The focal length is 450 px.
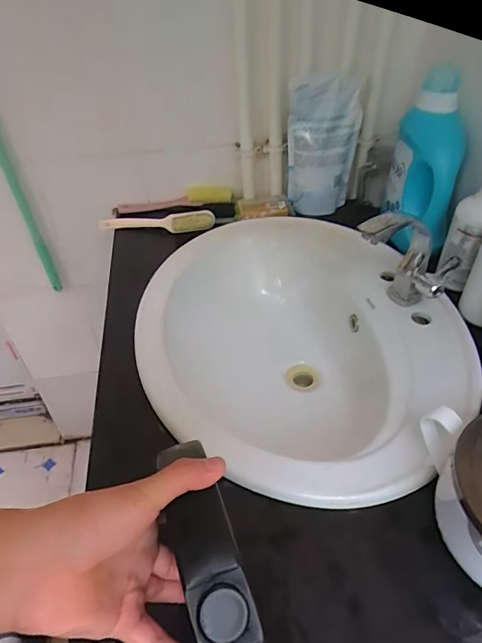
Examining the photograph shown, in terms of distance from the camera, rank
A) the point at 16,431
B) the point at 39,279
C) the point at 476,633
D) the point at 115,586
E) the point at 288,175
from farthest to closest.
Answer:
the point at 16,431
the point at 39,279
the point at 288,175
the point at 476,633
the point at 115,586

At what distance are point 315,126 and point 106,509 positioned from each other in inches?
26.71

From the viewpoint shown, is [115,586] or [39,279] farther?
[39,279]

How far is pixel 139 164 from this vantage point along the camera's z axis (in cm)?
87.9

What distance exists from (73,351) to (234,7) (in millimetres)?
850

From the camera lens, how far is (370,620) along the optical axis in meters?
0.387

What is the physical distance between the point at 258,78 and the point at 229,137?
0.123 meters

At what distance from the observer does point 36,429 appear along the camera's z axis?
1.452 m

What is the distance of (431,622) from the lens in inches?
15.09

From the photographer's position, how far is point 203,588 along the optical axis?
24.8 cm

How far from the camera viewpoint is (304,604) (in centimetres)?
39.9

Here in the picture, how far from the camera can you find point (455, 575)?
16.20 inches

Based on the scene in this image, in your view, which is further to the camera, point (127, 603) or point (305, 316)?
point (305, 316)

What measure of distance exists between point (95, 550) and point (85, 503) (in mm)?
26

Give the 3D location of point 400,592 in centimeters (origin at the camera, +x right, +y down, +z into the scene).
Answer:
(14.2, 24.3, 40.2)

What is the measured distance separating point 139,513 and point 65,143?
81.3 centimetres

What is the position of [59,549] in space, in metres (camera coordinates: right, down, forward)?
(-0.096, 0.121, 0.239)

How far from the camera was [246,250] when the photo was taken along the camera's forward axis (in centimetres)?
75.5

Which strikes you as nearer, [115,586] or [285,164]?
[115,586]

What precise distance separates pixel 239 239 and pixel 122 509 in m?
0.592

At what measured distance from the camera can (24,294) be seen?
1.107 metres

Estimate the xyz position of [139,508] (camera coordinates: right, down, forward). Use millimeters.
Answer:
(-59, 107, 258)

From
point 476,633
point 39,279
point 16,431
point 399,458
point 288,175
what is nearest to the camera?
point 476,633
